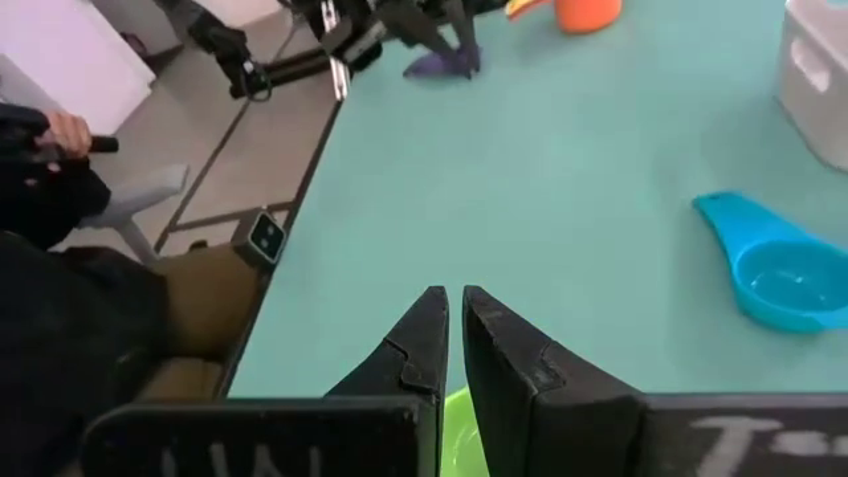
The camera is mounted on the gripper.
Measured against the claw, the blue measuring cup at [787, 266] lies right.
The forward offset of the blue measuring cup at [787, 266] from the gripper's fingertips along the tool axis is 12.6cm.
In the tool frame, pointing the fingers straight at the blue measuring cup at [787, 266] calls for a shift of 19.7cm right and 4.7cm down.
